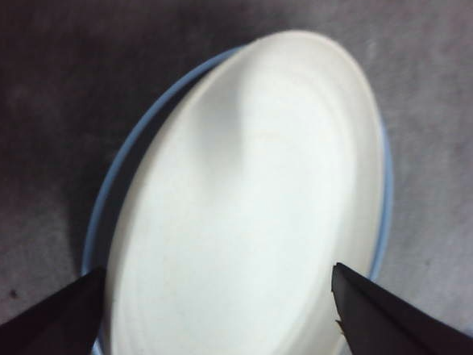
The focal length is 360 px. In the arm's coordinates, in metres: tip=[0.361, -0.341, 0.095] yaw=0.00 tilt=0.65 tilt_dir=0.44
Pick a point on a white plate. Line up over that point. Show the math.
White plate: pixel (255, 219)
Where the gripper would land: (169, 249)
Offset right in the picture ≈ 0.057 m
Offset up in the picture ≈ 0.005 m
Picture right, in the arm's axes = (cos(yaw), sin(yaw)) = (cos(0.00), sin(0.00)) = (1.000, 0.000)
Picture up, in the arm's axes = (-sin(yaw), cos(yaw)) = (0.000, 1.000)
Move = offset right * picture right + offset up * picture up = 0.057 * (1.000, 0.000) + 0.005 * (0.000, 1.000) = (0.057, 0.005) m
New position = tip + move = (0.361, -0.341) + (0.057, 0.005) = (0.418, -0.336) m
Distance to move = sqrt(0.057^2 + 0.005^2) = 0.057 m
Lined up before moving (within 0.02 m)? 0.057 >= 0.02, so no
